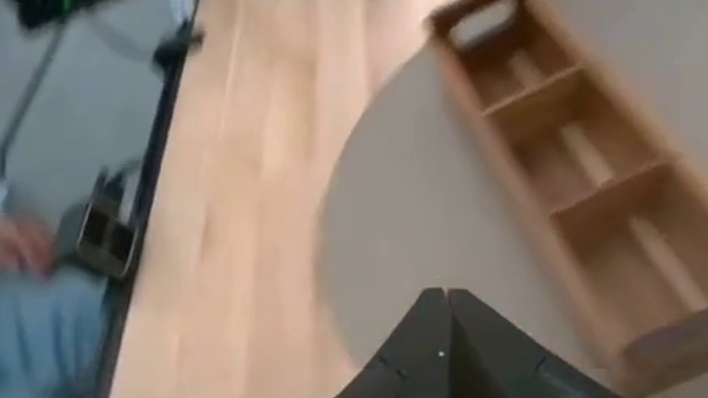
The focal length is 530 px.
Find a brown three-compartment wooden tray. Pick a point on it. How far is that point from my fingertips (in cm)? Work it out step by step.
Where the fingertips would meet: pixel (450, 312), depth: about 10.9 cm
Brown three-compartment wooden tray: pixel (686, 298), depth: about 25.0 cm
Forward = object depth - fingertip depth = 25.0 - 10.9 = 14.1 cm
Right of the fingertips: about 12.6 cm
Down from the fingertips: about 1.7 cm
Distance = sqrt(forward^2 + right^2 + down^2) = sqrt(14.1^2 + 12.6^2 + 1.7^2) = 19.0 cm
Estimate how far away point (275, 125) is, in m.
0.431
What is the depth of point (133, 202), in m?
0.437
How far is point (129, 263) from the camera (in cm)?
38.9
